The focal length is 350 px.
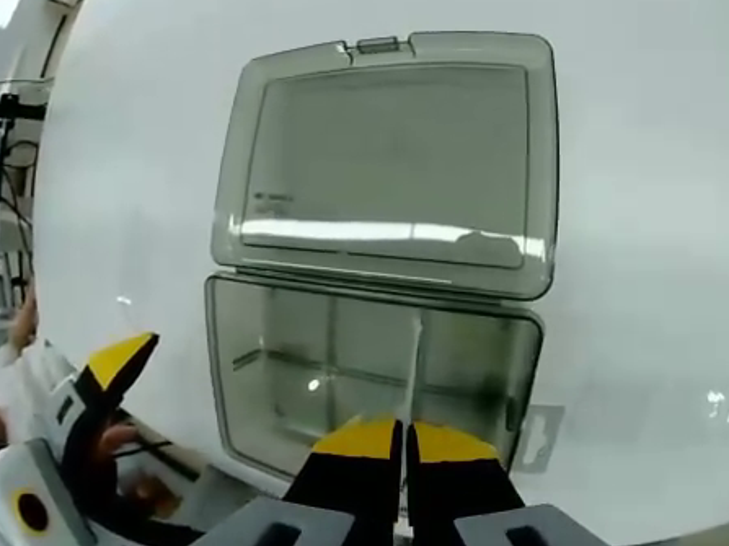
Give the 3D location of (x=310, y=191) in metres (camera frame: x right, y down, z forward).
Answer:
(-0.027, -0.039, 0.163)

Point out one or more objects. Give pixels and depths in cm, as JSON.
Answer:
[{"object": "box", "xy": [387, 145], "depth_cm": 15.0}, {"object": "divider", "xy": [413, 357], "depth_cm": 17.9}]

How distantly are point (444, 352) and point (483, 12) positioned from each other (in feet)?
0.626

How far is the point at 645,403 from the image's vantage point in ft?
0.441

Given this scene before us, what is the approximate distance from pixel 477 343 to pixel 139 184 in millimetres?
297

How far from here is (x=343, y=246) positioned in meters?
0.157

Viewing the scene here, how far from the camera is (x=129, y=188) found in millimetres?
262

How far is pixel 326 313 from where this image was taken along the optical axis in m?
0.195

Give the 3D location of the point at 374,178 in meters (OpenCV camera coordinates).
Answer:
(0.004, -0.043, 0.153)

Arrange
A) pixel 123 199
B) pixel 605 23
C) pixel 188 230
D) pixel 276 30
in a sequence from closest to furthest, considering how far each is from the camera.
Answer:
1. pixel 605 23
2. pixel 276 30
3. pixel 188 230
4. pixel 123 199

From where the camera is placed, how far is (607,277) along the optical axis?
0.457 feet

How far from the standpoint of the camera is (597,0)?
0.116 metres

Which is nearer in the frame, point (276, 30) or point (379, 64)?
point (379, 64)

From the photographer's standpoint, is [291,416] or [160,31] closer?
[291,416]

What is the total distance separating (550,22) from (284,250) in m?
0.189

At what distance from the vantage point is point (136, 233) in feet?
0.859

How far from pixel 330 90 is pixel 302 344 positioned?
14.4 cm

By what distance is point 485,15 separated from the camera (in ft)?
0.469
